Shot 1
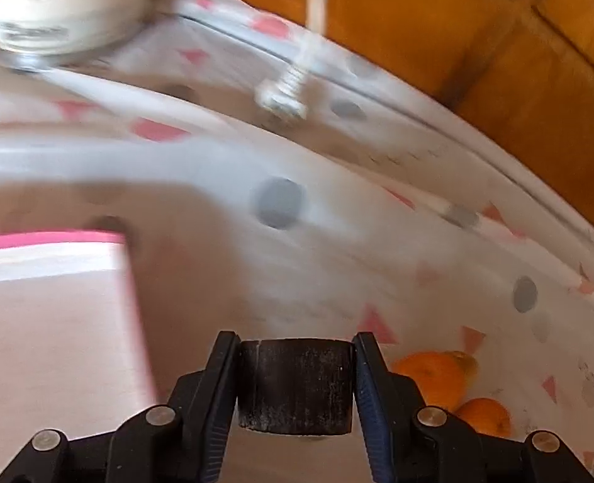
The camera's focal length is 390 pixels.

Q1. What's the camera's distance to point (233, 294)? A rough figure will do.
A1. approx. 8 inches

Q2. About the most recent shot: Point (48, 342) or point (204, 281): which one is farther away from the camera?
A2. point (204, 281)

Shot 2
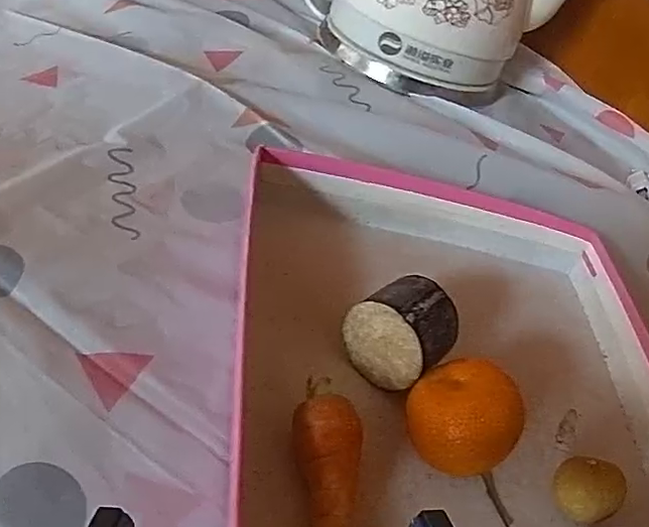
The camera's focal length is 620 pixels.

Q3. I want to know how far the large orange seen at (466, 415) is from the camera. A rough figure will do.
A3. approx. 7 inches

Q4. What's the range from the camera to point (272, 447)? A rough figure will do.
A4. approx. 8 inches

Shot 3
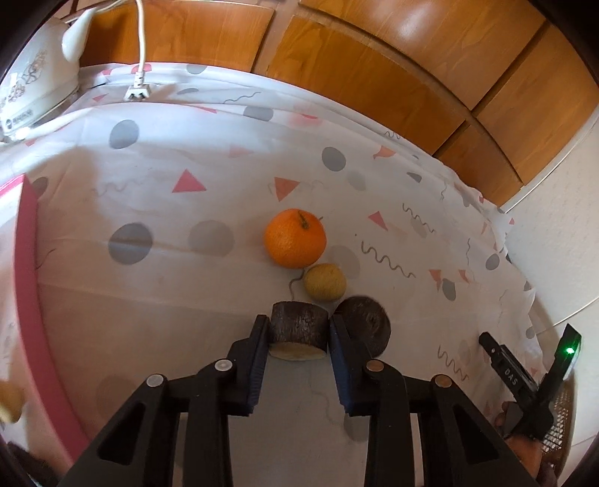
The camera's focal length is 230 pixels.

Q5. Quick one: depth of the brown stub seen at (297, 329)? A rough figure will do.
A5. approx. 4 inches

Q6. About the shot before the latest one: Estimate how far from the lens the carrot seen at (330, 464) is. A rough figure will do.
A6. approx. 7 inches

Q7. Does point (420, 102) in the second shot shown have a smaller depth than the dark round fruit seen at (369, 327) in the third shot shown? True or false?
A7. false

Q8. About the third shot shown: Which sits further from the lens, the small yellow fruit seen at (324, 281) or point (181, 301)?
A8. the small yellow fruit seen at (324, 281)

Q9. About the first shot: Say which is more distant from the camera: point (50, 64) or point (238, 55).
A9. point (238, 55)

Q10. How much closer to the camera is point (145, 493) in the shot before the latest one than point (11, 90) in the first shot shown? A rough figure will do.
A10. 1 inch

